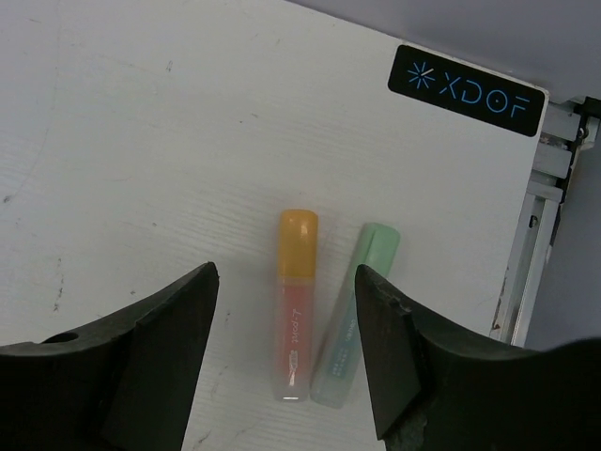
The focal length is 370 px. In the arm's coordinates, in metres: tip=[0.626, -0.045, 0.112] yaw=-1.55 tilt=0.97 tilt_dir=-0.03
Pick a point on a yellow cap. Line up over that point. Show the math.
Yellow cap: pixel (297, 253)
Where the gripper would land: (280, 268)
Offset right in the picture ≈ 0.009 m
Offset up in the picture ≈ 0.009 m
Picture right, in the arm's axes = (cos(yaw), sin(yaw)) = (cos(-1.55), sin(-1.55)) = (0.021, -1.000)
Picture up, in the arm's axes = (-sin(yaw), cos(yaw)) = (1.000, 0.021)
Move = offset right × picture right + offset up × picture up = 0.009 × (0.021, -1.000) + 0.009 × (1.000, 0.021) = (0.009, -0.009) m
Goal = tip + move = (0.626, -0.045) + (0.009, -0.009) = (0.635, -0.054) m
Distance to move = √(0.009² + (-0.009)²) = 0.013 m
Already lined up (within 0.02 m)? 0.013 < 0.02, so yes
